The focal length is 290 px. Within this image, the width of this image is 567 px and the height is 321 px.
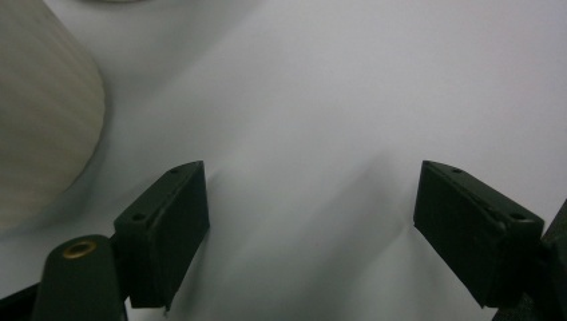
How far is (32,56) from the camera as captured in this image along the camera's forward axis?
0.242 ft

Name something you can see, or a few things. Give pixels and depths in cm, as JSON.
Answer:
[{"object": "mug", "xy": [40, 114], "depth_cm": 7.9}]

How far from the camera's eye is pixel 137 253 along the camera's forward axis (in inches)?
2.37

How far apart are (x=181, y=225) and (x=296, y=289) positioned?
0.050 metres

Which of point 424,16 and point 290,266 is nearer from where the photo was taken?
point 290,266

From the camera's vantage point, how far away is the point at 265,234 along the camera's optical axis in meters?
0.104

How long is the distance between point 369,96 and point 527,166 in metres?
0.071

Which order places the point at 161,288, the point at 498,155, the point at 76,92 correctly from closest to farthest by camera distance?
1. the point at 161,288
2. the point at 76,92
3. the point at 498,155

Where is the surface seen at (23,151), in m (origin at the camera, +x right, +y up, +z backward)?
(-0.070, 0.002, -0.077)

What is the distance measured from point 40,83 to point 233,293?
3.33 inches

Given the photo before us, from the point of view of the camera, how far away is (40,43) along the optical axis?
3.02 inches

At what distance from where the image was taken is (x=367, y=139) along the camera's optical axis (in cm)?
11.7

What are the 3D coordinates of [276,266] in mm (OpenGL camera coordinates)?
(-2, -38, -101)

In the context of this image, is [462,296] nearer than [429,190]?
No

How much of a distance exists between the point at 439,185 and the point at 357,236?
39mm

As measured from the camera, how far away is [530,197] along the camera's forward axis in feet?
0.380

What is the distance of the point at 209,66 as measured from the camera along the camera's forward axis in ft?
0.394

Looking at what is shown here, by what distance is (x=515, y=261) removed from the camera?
0.063 m
